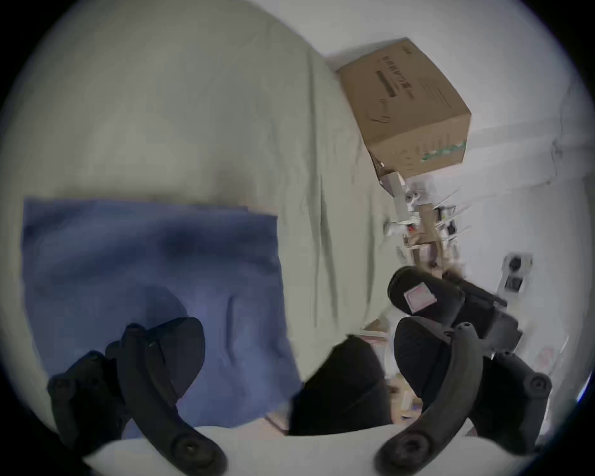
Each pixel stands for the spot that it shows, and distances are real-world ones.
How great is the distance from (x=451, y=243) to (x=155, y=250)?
2786 millimetres

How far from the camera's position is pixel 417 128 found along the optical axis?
1.690 feet

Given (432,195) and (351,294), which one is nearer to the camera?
(351,294)

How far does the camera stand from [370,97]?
626mm

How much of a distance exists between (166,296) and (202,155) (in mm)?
134

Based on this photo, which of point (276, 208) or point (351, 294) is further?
point (351, 294)

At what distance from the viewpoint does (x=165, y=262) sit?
102mm

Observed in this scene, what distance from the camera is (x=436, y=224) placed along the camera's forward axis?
1.41 metres

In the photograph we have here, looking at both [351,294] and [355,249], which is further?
[355,249]

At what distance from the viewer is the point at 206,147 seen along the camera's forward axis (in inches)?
6.20

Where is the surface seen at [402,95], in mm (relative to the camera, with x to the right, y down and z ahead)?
(448, -610, 528)

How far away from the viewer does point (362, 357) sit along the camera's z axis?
0.869ft

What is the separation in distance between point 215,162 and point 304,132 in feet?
0.67

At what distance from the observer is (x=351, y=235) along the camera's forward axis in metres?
0.36

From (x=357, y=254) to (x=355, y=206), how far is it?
11.6 centimetres

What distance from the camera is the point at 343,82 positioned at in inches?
27.90

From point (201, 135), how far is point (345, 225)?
28.8cm

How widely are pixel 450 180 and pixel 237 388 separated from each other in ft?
6.72

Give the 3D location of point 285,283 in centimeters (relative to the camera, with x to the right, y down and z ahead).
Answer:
(-1.4, 5.3, 20.9)

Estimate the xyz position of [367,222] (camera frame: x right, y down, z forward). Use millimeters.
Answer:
(183, -41, 451)

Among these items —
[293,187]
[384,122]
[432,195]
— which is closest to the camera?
[293,187]

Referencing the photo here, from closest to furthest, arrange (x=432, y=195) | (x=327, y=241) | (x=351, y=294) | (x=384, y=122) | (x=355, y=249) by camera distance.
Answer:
(x=327, y=241) → (x=351, y=294) → (x=355, y=249) → (x=384, y=122) → (x=432, y=195)

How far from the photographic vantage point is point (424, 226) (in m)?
1.39
